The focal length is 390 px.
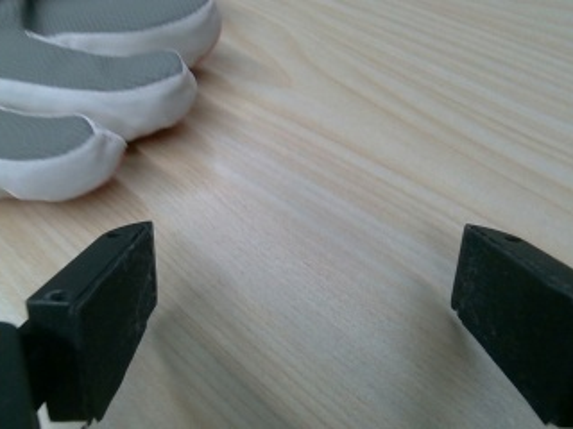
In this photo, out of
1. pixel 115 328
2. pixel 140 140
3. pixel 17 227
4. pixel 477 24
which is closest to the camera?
pixel 115 328

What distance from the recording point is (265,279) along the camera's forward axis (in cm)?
11.2

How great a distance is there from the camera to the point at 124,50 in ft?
0.418

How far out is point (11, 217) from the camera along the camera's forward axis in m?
0.118

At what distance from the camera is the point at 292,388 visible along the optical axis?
0.097 m

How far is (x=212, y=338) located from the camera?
0.102 m

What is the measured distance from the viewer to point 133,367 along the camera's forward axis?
0.098 meters

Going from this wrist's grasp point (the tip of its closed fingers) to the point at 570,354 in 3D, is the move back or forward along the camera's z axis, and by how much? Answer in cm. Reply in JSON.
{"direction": "back", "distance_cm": 5.0}

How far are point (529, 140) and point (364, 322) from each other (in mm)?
93

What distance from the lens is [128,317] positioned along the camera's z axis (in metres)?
0.074

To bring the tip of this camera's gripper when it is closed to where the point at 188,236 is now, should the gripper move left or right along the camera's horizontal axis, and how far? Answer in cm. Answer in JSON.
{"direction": "left", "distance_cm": 3.3}

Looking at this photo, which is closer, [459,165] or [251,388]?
[251,388]

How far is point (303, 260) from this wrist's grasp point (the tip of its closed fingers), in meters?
0.006

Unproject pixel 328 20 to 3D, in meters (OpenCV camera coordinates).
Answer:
(0.019, -0.087, 0.174)

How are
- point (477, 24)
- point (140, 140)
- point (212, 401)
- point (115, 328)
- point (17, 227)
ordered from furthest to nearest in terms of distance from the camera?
1. point (477, 24)
2. point (140, 140)
3. point (17, 227)
4. point (212, 401)
5. point (115, 328)

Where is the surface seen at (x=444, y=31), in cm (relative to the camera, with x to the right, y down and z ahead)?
(6.9, -8.0, 17.3)

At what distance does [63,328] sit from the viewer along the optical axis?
58 millimetres

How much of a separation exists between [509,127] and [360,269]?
0.082 m

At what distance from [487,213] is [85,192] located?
0.126 m

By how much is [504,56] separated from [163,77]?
13.8cm

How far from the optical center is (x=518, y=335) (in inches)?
2.91

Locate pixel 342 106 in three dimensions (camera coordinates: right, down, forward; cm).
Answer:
(2.1, -4.1, 14.8)

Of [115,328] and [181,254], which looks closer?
[115,328]

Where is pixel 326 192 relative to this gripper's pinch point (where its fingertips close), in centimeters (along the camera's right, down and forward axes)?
(1.0, -1.6, 1.5)

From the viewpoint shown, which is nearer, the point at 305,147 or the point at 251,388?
the point at 251,388

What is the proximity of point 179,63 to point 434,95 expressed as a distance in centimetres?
9.6
